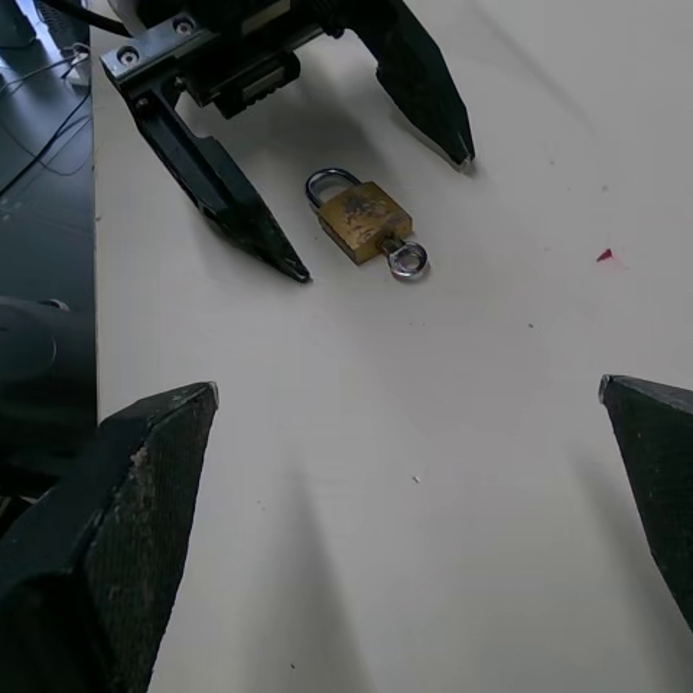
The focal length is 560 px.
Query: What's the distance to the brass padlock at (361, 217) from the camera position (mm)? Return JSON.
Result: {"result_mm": 180}
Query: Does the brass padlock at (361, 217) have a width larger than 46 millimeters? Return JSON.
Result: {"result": false}
